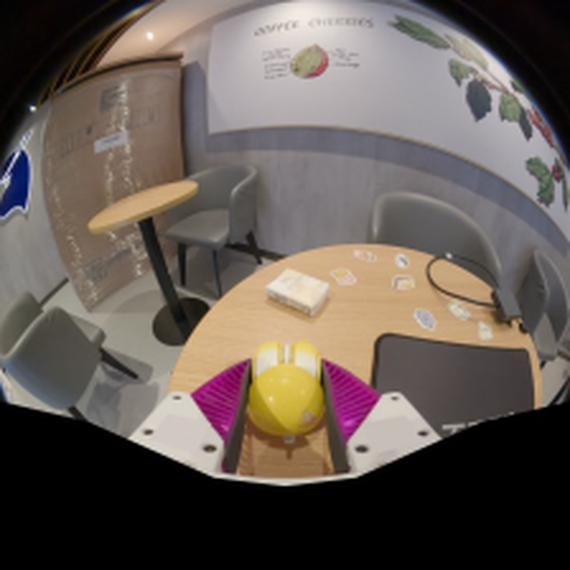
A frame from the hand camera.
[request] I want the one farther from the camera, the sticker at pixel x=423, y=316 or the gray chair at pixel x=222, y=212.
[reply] The gray chair sits farther back.
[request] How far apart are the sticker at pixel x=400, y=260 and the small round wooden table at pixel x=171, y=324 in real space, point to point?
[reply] ~127.4 cm
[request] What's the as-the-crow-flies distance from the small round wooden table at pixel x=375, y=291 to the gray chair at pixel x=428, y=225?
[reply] Roughly 83.0 cm.
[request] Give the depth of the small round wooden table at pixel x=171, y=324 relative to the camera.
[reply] Looks like 121.7 cm.
